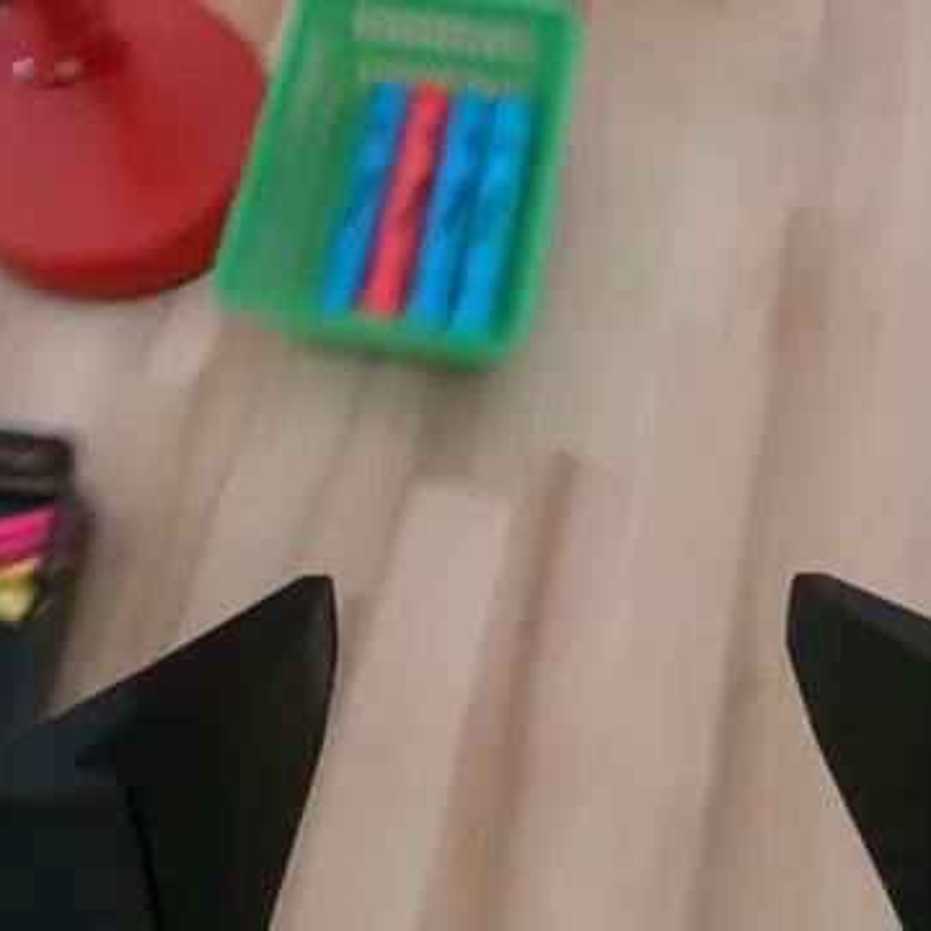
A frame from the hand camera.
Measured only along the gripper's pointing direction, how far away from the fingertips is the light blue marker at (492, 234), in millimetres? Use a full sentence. The approach depth from the fingertips to the light blue marker at (492, 234) is about 265 mm.
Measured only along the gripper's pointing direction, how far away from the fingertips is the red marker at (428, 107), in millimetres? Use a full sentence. The approach depth from the fingertips to the red marker at (428, 107) is about 300 mm.
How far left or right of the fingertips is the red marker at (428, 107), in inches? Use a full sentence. In the left-right direction, the red marker at (428, 107) is displaced from the claw by 1.6 in left.
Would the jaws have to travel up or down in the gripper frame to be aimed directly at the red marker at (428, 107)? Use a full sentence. In the tool frame, the vertical direction toward the red marker at (428, 107) is up.
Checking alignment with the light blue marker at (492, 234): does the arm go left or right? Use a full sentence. From the hand's current position, the light blue marker at (492, 234) is to the left.
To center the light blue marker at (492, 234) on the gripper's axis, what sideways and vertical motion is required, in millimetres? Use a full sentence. The alignment correction needed for the light blue marker at (492, 234) in the tool frame is 12 mm left and 30 mm up.
